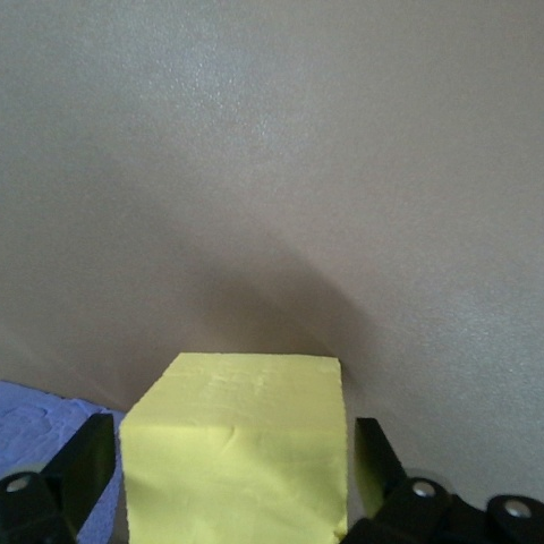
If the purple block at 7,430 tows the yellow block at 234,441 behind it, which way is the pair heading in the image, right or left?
left
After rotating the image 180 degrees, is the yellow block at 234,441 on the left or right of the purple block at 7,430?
left
